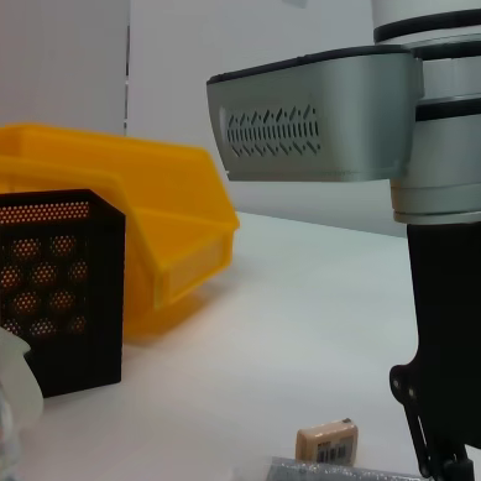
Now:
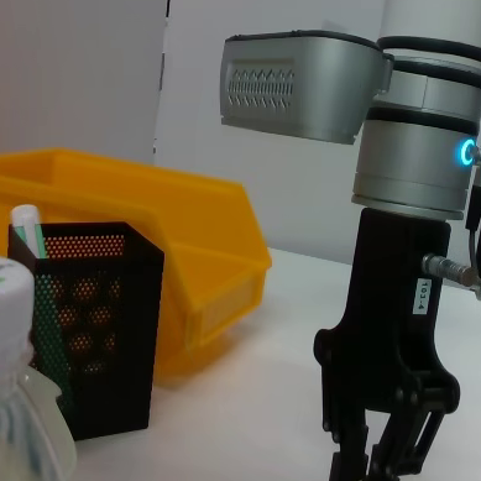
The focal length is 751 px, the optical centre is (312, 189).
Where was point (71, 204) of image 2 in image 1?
[36, 174]
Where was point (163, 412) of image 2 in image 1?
[135, 367]
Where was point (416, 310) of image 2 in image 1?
moved
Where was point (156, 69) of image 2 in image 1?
[122, 42]
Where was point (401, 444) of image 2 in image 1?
moved
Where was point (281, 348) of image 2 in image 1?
[252, 304]
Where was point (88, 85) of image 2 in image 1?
[53, 60]
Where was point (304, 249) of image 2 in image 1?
[278, 212]
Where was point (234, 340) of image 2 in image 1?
[206, 299]
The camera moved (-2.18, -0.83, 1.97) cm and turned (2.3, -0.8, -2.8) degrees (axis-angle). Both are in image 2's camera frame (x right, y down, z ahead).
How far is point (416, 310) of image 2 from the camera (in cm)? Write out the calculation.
Same point in image 1: it moved, so can't triangulate
Depth by eye ~ 35.2 cm
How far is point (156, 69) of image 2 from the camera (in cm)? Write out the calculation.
Same point in image 1: (122, 42)
Lens distortion: small
Without the rotation = (122, 42) rotated by (-2.3, 0.8, 2.8) degrees = (141, 65)
Parallax in x = 141 - 156 = -15 px
Pixels from centre = 141 - 312 = -171 px
Depth = (focal length * move right - pixels from centre * move ahead) / parallax = (751 * (-2.18) - (-171) * 1.97) / (-15) = (-1637.18 - (-336.87)) / (-15) = -1300.31 / (-15) = 86.7 cm
